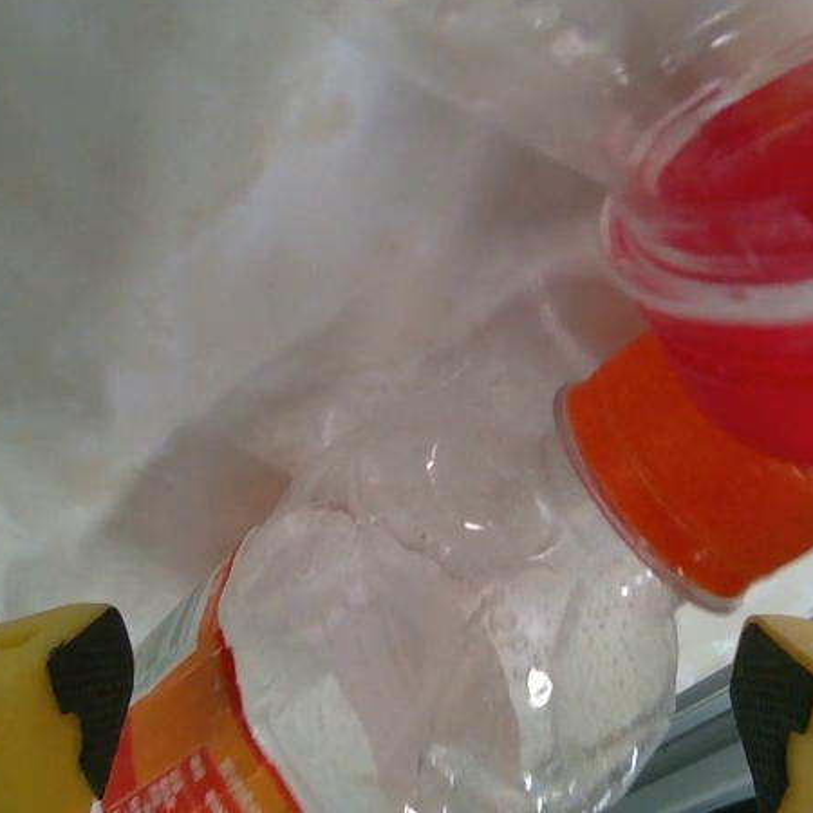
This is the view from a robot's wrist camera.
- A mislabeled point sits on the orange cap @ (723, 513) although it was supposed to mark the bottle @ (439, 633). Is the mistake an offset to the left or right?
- Right
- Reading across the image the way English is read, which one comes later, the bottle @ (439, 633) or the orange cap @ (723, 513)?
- The orange cap
